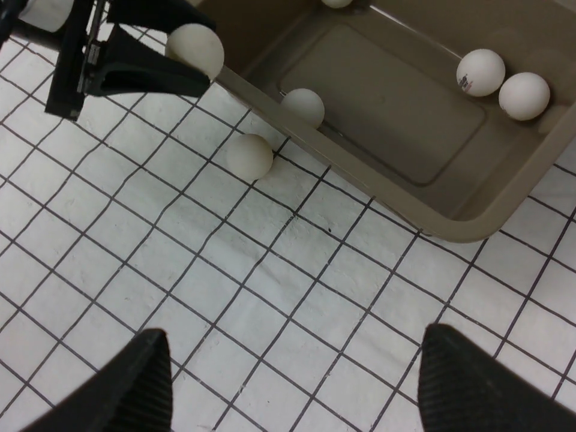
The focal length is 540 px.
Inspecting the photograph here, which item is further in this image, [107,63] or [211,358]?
[211,358]

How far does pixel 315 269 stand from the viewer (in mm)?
446

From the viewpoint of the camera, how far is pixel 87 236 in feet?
1.53

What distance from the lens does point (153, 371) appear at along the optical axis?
0.10 meters

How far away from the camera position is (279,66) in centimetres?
52.8

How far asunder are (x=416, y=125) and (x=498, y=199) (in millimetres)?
150

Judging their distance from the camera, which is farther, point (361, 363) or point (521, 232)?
point (521, 232)

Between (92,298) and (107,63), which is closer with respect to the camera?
(107,63)

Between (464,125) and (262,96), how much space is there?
0.20 meters

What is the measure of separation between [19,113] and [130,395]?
50.1 centimetres

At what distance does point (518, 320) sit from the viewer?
16.62 inches

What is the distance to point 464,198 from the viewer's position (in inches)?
18.43

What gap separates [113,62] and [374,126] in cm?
25.9

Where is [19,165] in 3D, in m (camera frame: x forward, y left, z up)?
(0.495, 0.245, 0.046)

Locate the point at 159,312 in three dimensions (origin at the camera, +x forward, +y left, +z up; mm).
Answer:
(438, 104, -78)

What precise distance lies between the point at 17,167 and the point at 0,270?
9.8cm

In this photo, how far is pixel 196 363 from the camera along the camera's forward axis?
0.42 meters

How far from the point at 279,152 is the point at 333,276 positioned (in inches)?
4.92

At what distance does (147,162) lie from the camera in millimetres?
491

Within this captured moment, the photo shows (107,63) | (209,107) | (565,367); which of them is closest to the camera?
(107,63)

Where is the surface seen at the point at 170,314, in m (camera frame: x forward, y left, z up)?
(0.437, 0.095, -0.080)

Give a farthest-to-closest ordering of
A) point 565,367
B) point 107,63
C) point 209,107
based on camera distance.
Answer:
1. point 209,107
2. point 565,367
3. point 107,63

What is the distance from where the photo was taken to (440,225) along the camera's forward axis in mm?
361
